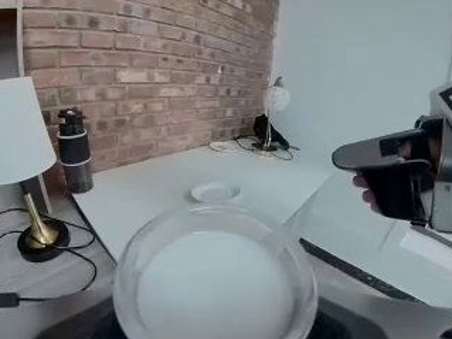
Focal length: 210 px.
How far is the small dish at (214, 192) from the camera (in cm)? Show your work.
Actual size: about 17.2 cm
Opposite edges: (190, 194), (240, 190)
Size in pixels = sqrt((240 - 190)^2 + (194 - 190)^2) = 50 px
Distance from the camera = focal length * actual size / size in pixels = 210 * 17.2 / 50 = 72.2 cm
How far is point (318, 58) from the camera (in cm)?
113.2
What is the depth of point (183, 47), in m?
0.810
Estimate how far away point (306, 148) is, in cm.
133.1
